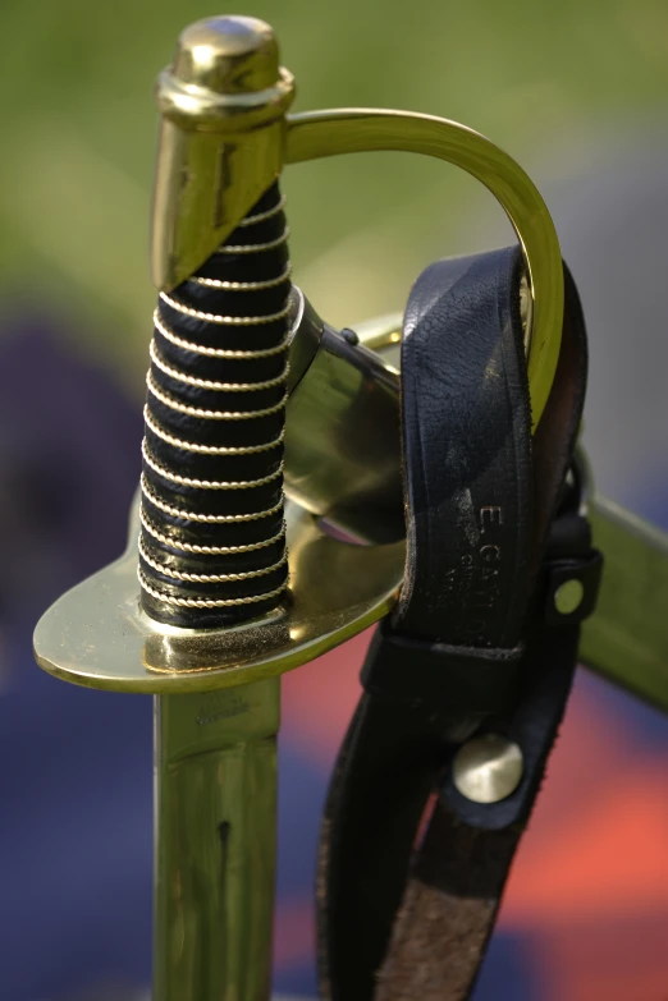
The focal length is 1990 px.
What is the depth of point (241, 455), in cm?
45.5
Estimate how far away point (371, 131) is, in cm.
44.5
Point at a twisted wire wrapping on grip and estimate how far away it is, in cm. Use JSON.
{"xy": [219, 434], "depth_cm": 45.0}
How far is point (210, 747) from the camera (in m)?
0.505
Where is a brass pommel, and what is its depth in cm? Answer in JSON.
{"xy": [215, 139], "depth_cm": 42.0}
